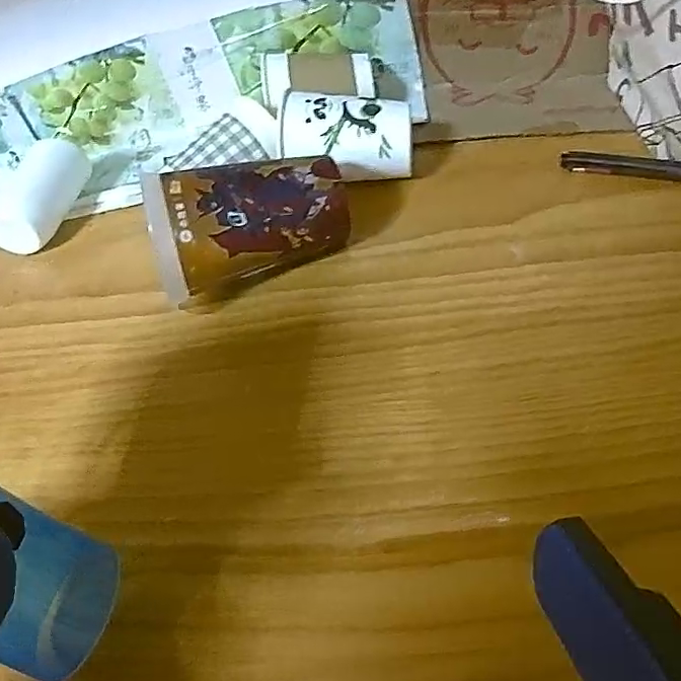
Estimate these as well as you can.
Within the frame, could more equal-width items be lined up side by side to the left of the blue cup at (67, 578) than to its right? No.
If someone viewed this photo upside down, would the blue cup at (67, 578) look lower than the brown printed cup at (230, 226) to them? No.
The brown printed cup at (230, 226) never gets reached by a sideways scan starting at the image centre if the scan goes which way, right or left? Right.
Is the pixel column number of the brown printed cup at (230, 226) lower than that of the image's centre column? Yes.
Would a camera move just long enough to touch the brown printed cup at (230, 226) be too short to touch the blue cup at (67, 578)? No.
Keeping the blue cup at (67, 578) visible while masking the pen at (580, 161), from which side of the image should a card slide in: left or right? Right.
